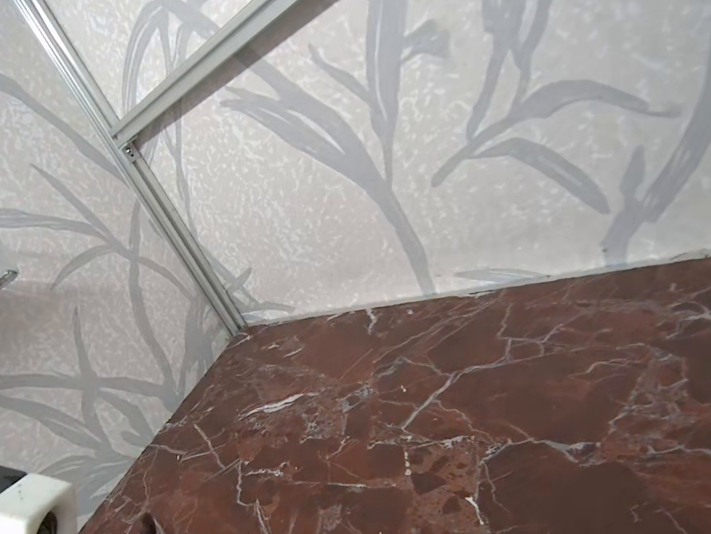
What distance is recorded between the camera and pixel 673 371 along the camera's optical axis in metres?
0.453

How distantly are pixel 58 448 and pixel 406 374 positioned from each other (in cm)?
52.2

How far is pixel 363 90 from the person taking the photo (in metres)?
0.625

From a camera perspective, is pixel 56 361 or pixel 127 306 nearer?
pixel 56 361

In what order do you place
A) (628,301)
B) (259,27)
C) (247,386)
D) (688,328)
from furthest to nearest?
(247,386) → (259,27) → (628,301) → (688,328)

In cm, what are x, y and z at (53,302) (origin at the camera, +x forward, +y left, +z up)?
(67.0, 46.6, -4.7)

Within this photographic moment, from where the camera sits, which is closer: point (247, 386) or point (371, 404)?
point (371, 404)

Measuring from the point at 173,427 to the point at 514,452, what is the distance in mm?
491

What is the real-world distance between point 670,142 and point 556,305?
15.8 cm

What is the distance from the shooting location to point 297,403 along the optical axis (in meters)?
0.619

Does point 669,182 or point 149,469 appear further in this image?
point 149,469

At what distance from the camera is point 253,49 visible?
2.109ft

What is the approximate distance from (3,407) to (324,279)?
1.716 ft

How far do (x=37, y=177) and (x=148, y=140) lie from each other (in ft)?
0.633

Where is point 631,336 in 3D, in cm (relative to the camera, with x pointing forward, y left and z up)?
(50.2, -22.4, -6.1)

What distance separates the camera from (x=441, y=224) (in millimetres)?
679

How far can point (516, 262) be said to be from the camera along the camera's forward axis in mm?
667

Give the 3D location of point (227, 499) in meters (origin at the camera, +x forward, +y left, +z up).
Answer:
(0.519, 0.142, -0.249)

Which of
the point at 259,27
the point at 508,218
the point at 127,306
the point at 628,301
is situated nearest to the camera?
the point at 628,301

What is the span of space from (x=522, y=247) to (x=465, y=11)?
249 millimetres

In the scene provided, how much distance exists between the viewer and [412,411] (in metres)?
0.527

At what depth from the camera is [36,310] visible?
0.645 metres

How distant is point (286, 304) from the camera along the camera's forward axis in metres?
0.870
